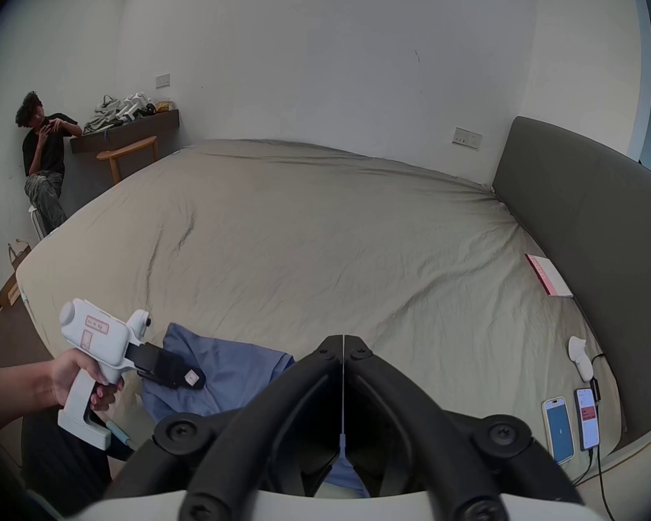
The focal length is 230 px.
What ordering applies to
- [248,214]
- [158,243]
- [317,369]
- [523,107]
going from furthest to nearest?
[523,107] → [248,214] → [158,243] → [317,369]

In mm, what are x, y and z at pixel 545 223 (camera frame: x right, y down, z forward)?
(913, -132, 664)

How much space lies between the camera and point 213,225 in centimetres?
63.1

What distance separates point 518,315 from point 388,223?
0.479m

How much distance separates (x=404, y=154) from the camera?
122.8 centimetres

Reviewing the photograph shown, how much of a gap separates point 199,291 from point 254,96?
131.0 cm

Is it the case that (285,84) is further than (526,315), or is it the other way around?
(285,84)

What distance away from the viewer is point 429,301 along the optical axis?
48.6 cm

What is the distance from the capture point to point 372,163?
1161 millimetres

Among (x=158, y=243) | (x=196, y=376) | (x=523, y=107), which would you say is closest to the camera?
(x=196, y=376)

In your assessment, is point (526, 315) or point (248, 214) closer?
point (526, 315)

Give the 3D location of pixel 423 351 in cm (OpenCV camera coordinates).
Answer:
(18.1, 17.5, 39.4)

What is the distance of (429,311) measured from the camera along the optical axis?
0.464 m

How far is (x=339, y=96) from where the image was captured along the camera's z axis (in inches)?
43.07

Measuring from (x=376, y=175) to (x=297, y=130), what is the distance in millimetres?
617

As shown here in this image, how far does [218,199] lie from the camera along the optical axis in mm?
750

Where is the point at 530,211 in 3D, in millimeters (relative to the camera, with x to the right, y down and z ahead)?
(939, -203, 768)

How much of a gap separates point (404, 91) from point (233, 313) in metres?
1.318

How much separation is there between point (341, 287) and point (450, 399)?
0.316m

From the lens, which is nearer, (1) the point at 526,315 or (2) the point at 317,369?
(2) the point at 317,369

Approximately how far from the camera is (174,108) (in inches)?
50.54

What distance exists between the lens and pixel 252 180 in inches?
34.82

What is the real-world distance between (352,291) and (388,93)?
115.1 centimetres
